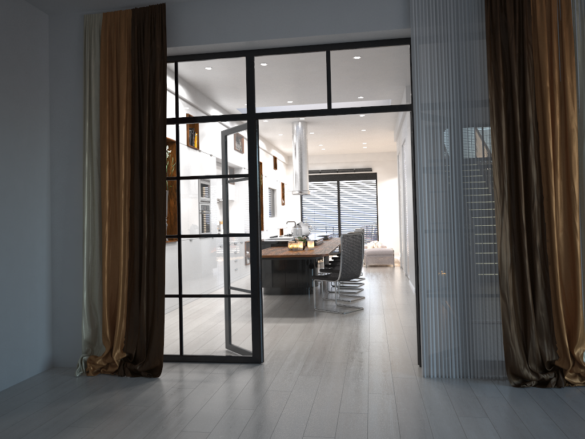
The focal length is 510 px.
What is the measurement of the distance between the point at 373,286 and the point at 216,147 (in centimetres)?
535

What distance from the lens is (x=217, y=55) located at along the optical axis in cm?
444

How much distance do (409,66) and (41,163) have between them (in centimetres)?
321

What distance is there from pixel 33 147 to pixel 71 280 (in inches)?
46.2

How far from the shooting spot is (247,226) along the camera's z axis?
4.37 meters

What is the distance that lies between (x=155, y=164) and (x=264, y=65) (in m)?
1.26

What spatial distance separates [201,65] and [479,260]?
283cm

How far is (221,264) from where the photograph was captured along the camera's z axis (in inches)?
173

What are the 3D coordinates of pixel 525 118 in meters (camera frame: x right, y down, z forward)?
(1.72, -0.65, 3.74)

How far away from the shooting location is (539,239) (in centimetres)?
369

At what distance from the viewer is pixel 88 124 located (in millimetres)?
4300

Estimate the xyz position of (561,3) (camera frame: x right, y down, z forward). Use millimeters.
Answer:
(1993, -1497, 3747)

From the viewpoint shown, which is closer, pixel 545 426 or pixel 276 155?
pixel 545 426

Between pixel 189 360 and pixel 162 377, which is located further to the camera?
pixel 189 360

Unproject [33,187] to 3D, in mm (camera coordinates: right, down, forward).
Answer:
(-2150, -158, 4202)

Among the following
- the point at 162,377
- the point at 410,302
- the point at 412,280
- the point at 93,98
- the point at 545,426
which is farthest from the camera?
the point at 412,280

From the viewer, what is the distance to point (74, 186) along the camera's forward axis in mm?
4393

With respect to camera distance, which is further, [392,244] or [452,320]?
[392,244]

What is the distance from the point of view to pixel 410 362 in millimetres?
4264

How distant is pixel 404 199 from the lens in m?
10.4

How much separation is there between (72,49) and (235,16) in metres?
1.47

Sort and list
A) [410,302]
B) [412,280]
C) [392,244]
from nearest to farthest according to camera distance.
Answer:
[410,302], [412,280], [392,244]

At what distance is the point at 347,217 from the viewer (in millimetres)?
17098
